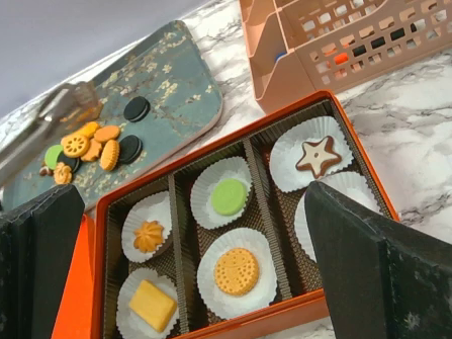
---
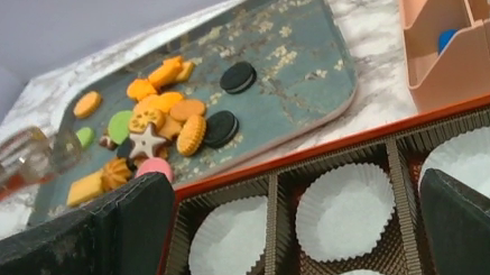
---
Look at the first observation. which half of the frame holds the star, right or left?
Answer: Right.
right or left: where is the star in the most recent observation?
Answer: Left.
